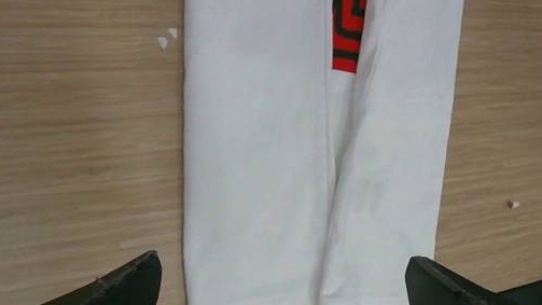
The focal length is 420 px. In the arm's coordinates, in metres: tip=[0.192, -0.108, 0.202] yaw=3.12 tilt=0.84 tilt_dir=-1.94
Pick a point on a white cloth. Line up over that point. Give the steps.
White cloth: pixel (315, 162)
Where the gripper would land: (200, 213)
Error right in the image ≈ 0.095 m
Error up in the image ≈ 0.040 m
Image right, in the arm's axes = (cos(yaw), sin(yaw)) = (cos(3.12), sin(3.12)) = (-1.000, 0.022)
Image up, in the arm's axes = (-sin(yaw), cos(yaw)) = (-0.022, -1.000)
Move = error right × image right + error up × image up = 0.095 × (-1.000, 0.022) + 0.040 × (-0.022, -1.000) = (-0.096, -0.038) m
Target = tip + move = (0.192, -0.108) + (-0.096, -0.038) = (0.096, -0.146) m
Length of the move = √((-0.096)² + (-0.038)²) = 0.103 m
Lined up before moving (within 0.02 m)? 0.103 ≥ 0.02, so no
